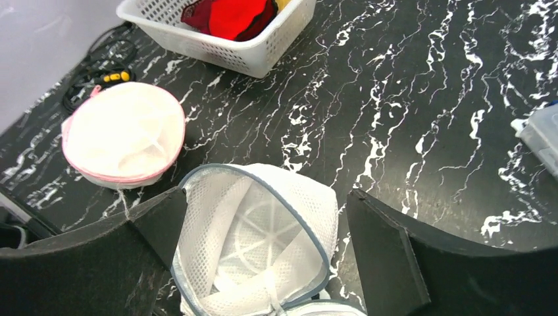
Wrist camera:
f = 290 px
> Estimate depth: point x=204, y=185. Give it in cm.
28.9cm
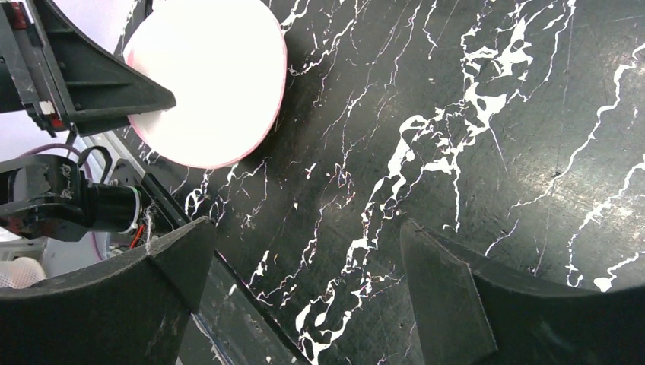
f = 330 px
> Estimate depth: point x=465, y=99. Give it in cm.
23.1cm
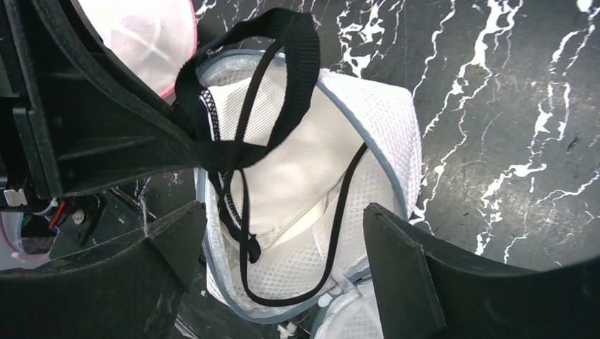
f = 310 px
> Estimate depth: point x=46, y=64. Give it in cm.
12.8cm
